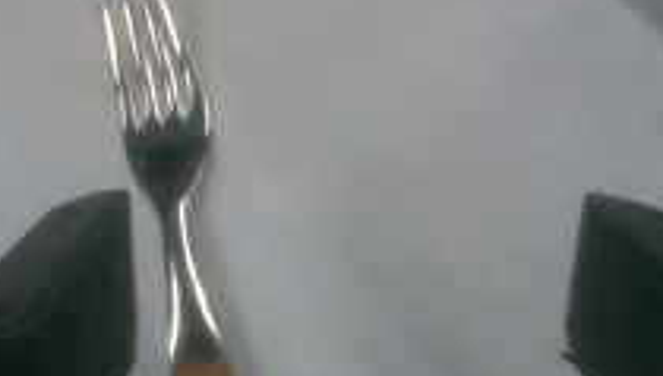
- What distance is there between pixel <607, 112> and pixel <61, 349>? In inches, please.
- Around 5.9 inches
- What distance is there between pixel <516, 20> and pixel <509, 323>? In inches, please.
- Around 3.1 inches
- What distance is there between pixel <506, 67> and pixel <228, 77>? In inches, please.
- Around 2.9 inches
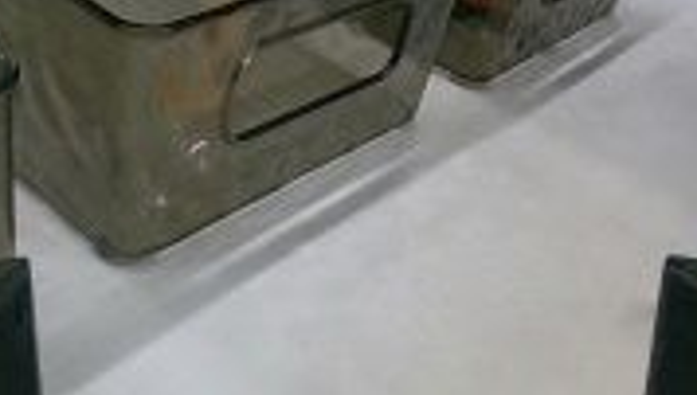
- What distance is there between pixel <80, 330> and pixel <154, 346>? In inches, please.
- Around 0.8 inches
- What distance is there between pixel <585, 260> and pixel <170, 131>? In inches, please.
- Around 5.9 inches
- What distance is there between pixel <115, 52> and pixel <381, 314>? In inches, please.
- Around 4.2 inches
